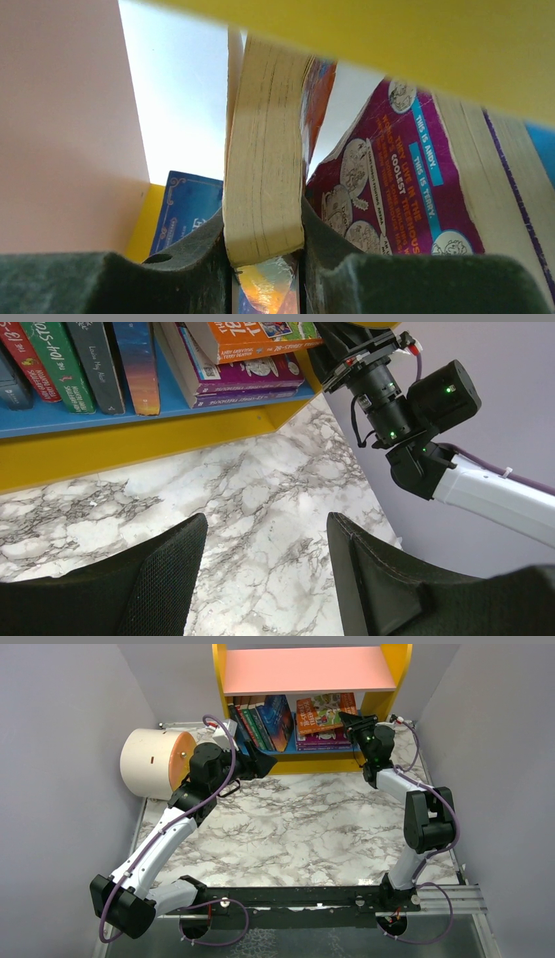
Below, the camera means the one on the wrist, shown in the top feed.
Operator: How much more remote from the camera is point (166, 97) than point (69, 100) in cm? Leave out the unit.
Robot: 22.0
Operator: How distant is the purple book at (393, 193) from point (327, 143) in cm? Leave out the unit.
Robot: 35.4
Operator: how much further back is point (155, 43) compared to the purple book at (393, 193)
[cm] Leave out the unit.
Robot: 18.9
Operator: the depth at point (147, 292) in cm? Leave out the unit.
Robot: 4.4
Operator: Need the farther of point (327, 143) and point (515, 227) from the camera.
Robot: point (327, 143)
